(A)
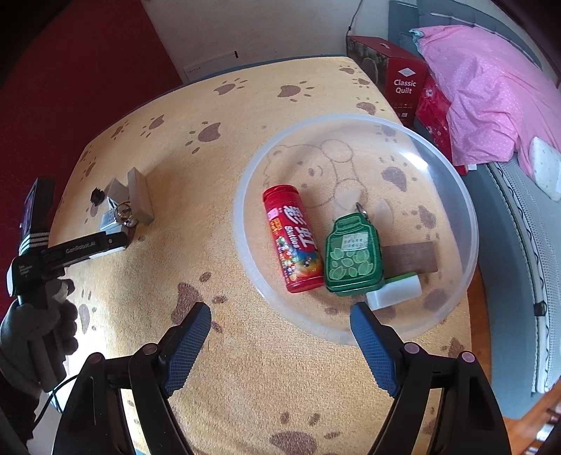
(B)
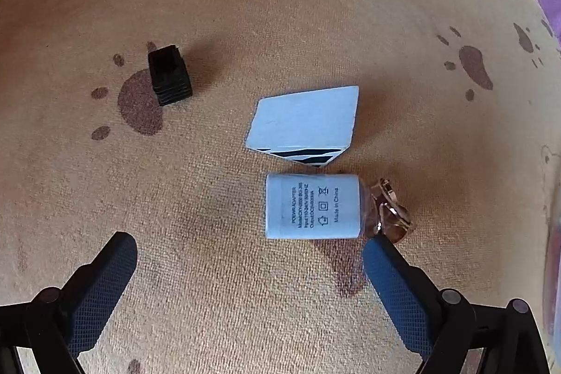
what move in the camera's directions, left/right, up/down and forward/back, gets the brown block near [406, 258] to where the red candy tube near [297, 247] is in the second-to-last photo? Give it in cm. Left by 9.3 cm; up by 0.9 cm; forward by 0.2 cm.
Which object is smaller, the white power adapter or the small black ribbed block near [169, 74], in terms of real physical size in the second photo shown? The small black ribbed block.
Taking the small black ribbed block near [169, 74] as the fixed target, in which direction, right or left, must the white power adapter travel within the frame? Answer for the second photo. Left.
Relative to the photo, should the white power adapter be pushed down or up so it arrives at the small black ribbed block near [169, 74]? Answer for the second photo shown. Up.
